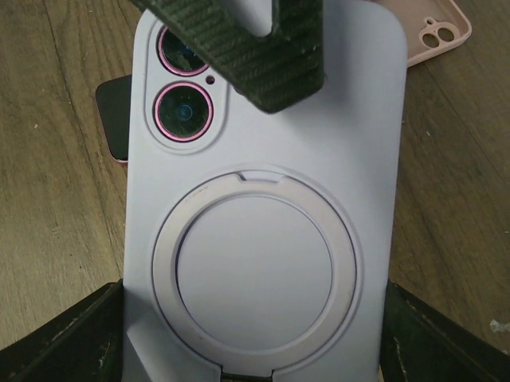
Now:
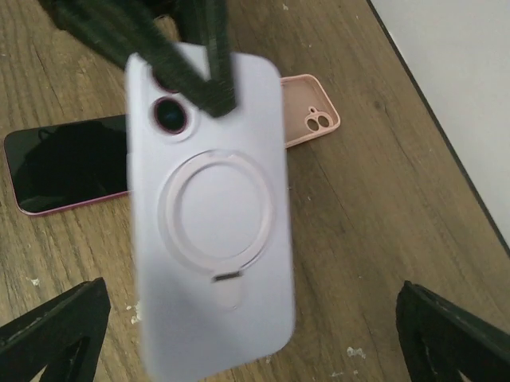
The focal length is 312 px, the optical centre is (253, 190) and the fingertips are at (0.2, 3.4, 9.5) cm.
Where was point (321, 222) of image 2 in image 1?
[446, 162]
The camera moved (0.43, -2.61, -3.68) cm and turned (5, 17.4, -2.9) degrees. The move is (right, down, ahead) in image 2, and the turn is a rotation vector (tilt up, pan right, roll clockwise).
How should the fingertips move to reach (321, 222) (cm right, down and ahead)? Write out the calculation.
Same point in image 1: (446, 162)
Lens distortion: small
Without the rotation = (446, 162) rotated by (-5, -17.4, 2.9) degrees = (333, 198)
Shift in y = 198 - 222 = -24 px
Pixels from centre = 198 - 190 = 8 px
Depth = (focal length × move down - pixels from centre × move ahead) / shift = (312 × (-2.61) - 8 × (-3.68)) / (-24) = (-814.32 - (-29.44)) / (-24) = -784.88 / (-24) = 32.7 cm
Right of the camera = (x - centre x) × depth / focal length = (321 - 253) × 32.7 / 312 = 7.1 cm
Down from the camera = (y - centre y) × depth / focal length = (222 - 190) × 32.7 / 312 = 3.4 cm
From the fingertips = (right, down, depth) - fingertips = (7.1, 3.4, 32.7) - (0.2, 3.4, 9.5) = (6.9, 0.0, 23.2) cm
Between the fingers? no
